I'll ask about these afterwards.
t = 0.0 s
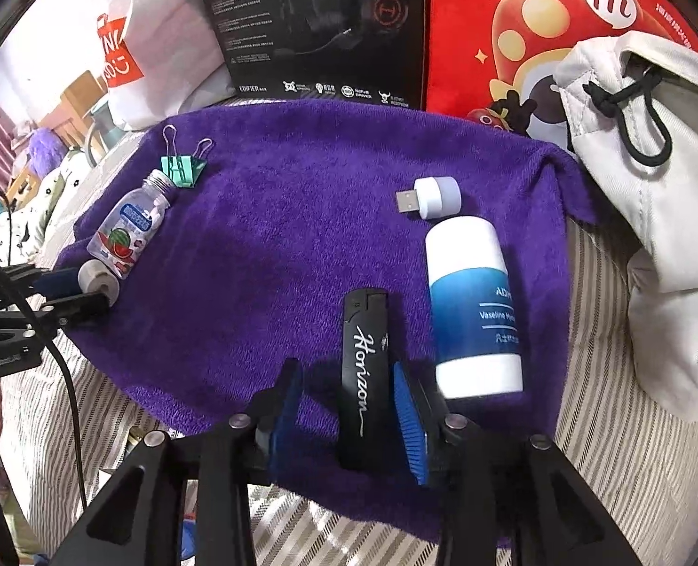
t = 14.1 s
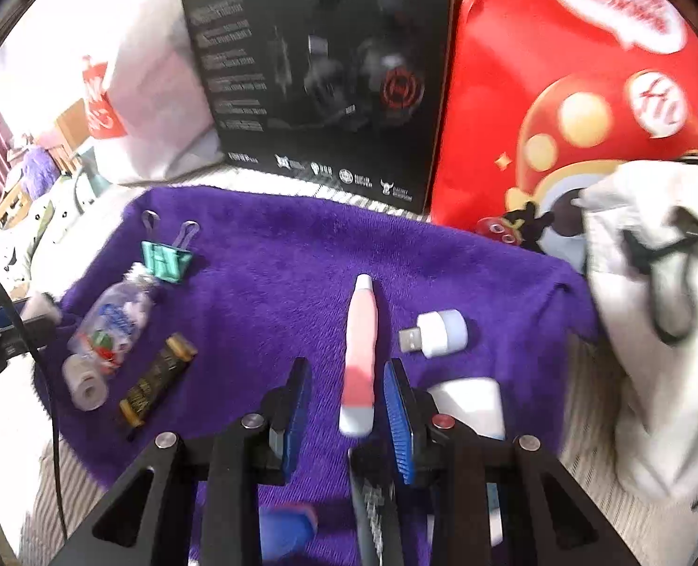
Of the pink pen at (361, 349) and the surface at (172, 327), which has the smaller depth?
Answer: The pink pen at (361, 349).
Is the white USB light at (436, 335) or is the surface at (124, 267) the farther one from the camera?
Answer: The surface at (124, 267).
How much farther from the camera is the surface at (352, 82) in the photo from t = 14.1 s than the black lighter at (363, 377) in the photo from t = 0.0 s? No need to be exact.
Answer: 4 cm.
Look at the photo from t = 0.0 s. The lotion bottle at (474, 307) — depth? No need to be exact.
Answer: Approximately 10 cm.
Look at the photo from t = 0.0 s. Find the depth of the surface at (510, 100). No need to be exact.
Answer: Approximately 13 cm.
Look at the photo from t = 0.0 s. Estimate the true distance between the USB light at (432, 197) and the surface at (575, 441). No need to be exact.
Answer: Approximately 15 cm.
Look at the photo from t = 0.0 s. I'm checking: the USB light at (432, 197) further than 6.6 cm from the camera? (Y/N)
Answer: Y.
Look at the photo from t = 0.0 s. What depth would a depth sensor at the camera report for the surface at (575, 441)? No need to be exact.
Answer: Approximately 10 cm.
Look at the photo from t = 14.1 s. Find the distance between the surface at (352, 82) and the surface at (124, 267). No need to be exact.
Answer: Approximately 22 cm.
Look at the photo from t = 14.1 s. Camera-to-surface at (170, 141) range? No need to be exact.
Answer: Approximately 22 cm.
